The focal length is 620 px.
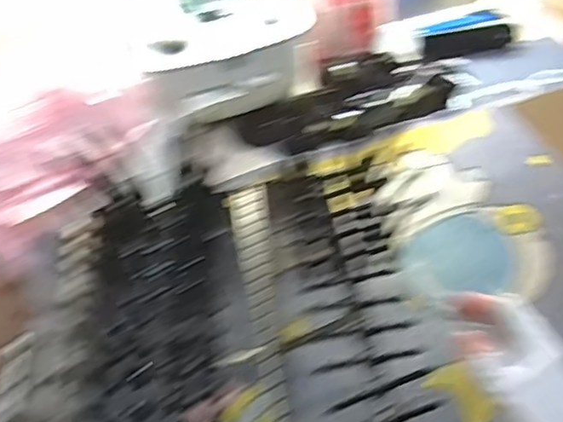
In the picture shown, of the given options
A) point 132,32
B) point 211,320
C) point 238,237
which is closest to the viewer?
point 211,320

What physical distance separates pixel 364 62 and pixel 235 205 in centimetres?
31.4

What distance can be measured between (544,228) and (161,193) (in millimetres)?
380

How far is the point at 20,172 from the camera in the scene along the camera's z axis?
65.5cm

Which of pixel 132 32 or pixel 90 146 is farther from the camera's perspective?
pixel 132 32

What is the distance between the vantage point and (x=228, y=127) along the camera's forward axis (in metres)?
0.78

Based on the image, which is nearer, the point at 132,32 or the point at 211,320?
the point at 211,320

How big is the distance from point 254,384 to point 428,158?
35.0 centimetres

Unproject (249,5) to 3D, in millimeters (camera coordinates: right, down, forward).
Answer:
(-38, -259, 773)

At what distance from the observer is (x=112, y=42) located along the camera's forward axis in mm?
769

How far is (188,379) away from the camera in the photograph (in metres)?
0.49

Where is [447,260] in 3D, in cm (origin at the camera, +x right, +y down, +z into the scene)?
(16.6, 4.9, 60.7)

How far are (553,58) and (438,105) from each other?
0.707 feet

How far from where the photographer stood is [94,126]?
0.70m

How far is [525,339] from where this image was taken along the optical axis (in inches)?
16.30

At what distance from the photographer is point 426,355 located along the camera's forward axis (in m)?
0.48

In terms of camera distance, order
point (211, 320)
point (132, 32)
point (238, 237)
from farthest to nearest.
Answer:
1. point (132, 32)
2. point (238, 237)
3. point (211, 320)

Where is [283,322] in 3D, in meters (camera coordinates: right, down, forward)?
(0.005, 0.089, 0.528)

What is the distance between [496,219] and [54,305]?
421 mm

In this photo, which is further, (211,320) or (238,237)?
(238,237)

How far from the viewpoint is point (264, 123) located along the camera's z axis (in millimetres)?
775

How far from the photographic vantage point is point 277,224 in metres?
0.58

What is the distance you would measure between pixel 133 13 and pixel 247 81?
0.583 ft
